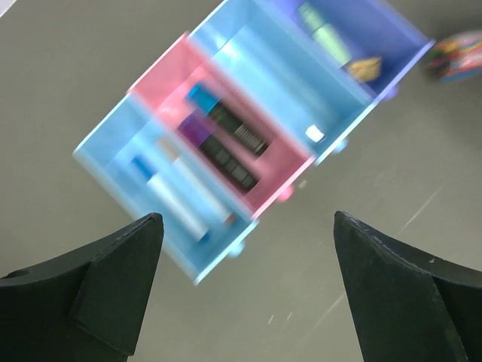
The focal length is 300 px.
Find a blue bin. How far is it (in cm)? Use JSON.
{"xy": [128, 133], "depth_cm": 32.0}
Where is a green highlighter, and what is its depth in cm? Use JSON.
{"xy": [325, 35], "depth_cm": 32.4}
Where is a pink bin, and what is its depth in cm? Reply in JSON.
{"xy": [163, 87], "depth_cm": 31.0}
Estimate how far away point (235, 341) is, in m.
0.332
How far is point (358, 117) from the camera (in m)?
0.261
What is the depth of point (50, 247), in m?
0.339
